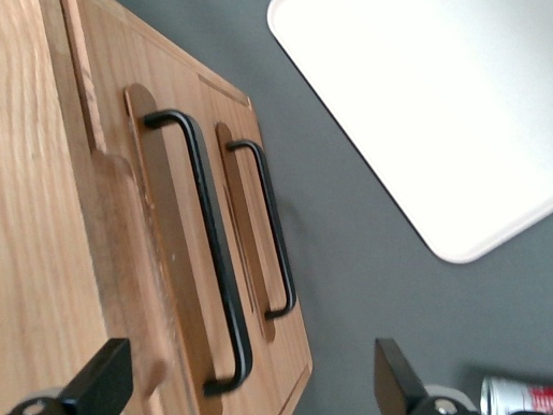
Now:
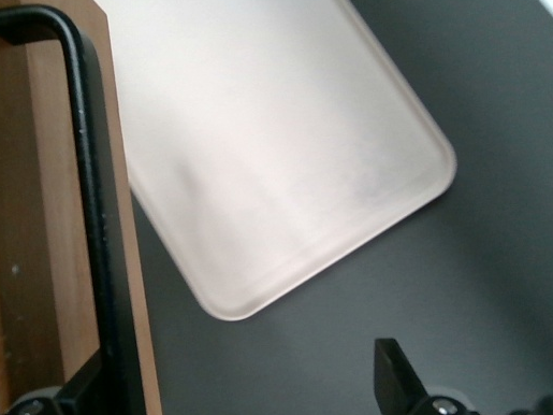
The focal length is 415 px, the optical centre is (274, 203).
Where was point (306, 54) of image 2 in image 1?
[514, 22]
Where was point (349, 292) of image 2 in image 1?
out of view
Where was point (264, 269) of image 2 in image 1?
[484, 218]
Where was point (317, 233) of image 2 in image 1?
[534, 184]
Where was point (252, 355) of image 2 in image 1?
[477, 292]
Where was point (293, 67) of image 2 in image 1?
[502, 35]
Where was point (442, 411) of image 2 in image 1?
on the gripper
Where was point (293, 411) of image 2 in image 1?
[518, 338]
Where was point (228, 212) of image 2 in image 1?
[447, 171]
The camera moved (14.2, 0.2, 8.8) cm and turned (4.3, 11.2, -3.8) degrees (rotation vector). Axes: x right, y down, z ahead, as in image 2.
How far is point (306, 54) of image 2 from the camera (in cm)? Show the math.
In image 1: (514, 22)
Lens distortion: small
Without the rotation = (514, 22) rotated by (-4.3, -11.2, 3.8) degrees = (420, 84)
Disparity in x = 420 − 306 = 114 px
Pixels from centre = 420 − 274 = 146 px
Depth = (focal length × move right − pixels from centre × move ahead) ÷ disparity = (415 × 14.2 − 146 × 8.8) ÷ 114 = (5893 − 1284.8) ÷ 114 = 4608.2 ÷ 114 = 40.4 cm
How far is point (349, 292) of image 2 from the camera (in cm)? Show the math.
In image 1: out of view, so can't triangulate
Depth ≈ 37.9 cm
